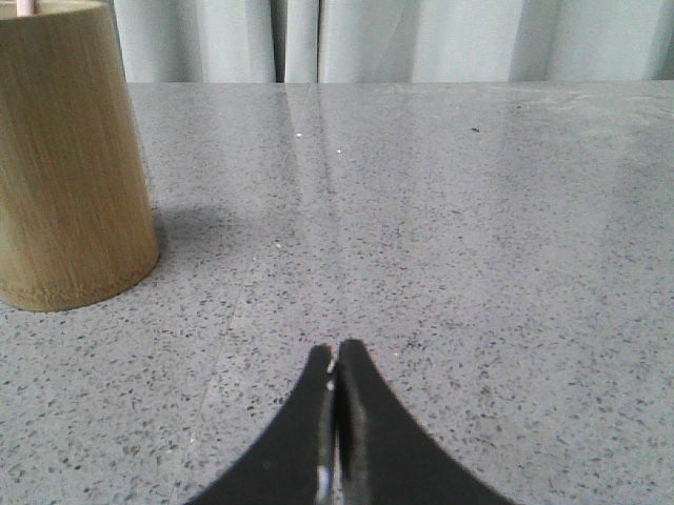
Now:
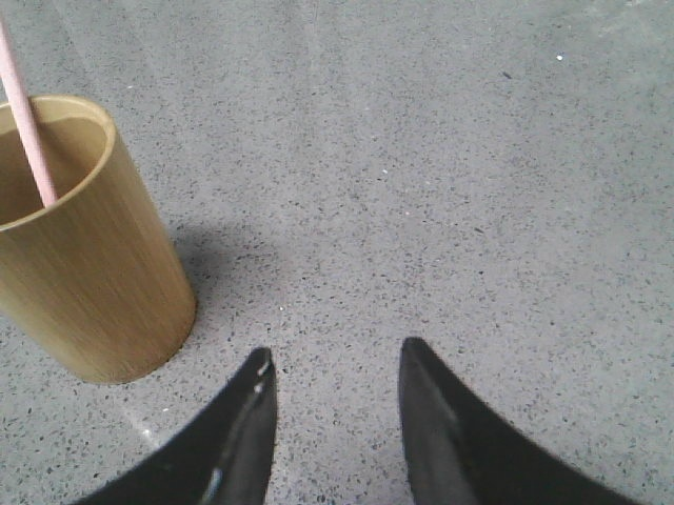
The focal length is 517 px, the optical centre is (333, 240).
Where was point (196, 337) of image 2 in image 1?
[154, 278]
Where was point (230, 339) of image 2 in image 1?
[191, 279]
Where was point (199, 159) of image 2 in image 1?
[183, 170]
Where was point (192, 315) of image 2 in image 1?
[154, 259]
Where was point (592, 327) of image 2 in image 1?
[580, 272]
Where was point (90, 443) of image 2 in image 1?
[9, 355]
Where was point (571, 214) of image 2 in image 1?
[546, 203]
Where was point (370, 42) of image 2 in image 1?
[351, 113]
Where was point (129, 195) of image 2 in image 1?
[108, 59]
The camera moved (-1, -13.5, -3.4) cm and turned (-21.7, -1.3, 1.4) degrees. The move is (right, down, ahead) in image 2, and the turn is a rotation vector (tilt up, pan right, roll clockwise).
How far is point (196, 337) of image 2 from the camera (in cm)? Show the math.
Match in image 1: (154, 278)
Lens distortion: small
Without the rotation = (154, 278) rotated by (21.7, 1.3, -1.4) degrees = (158, 82)
Shift in y = 82 − 337 = -255 px
Pixels from centre = 82 − 240 = -158 px
Depth = (focal length × move down − pixels from centre × move ahead) / shift = (517 × (-13.5) − (-158) × (-3.4)) / (-255) = (-6979.5 − 537.2) / (-255) = -7516.7 / (-255) = 29.5 cm
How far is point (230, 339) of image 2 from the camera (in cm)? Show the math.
Match in image 1: (191, 279)
Lens distortion: small
Without the rotation = (191, 279) rotated by (21.7, 1.3, -1.4) degrees = (196, 82)
Shift in y = 82 − 339 = -257 px
Pixels from centre = 82 − 240 = -158 px
Depth = (focal length × move down − pixels from centre × move ahead) / shift = (517 × (-13.5) − (-158) × (-3.4)) / (-257) = (-6979.5 − 537.2) / (-257) = -7516.7 / (-257) = 29.2 cm
